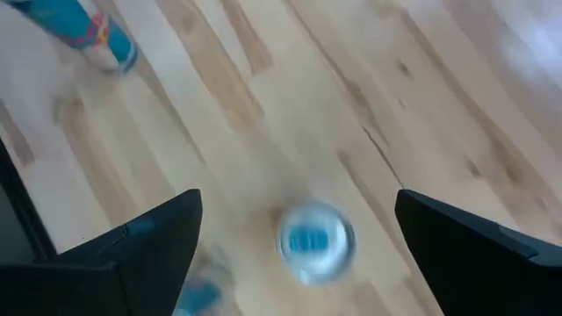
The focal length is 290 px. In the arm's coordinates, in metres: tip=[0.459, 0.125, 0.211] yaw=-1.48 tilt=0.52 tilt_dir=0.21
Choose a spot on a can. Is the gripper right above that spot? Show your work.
Can: pixel (314, 236)
Going straight down, the gripper lands at: (302, 203)
Gap right in the image ~ 0.007 m
Gap up in the image ~ -0.022 m
Image right, in the arm's axes = (cos(yaw), sin(yaw)) = (cos(-1.48), sin(-1.48)) = (0.091, -0.996)
Image up, in the arm's axes = (-sin(yaw), cos(yaw)) = (0.996, 0.091)
Move = gap right * image right + gap up * image up = 0.007 * (0.091, -0.996) + (-0.022) * (0.996, 0.091) = (-0.021, -0.009) m
Goal = tip + move = (0.459, 0.125) + (-0.021, -0.009) = (0.438, 0.116) m
Length of the move = sqrt((-0.021)**2 + (-0.009)**2) = 0.023 m
Lined up (within 0.02 m)? 0.023 >= 0.02, so no
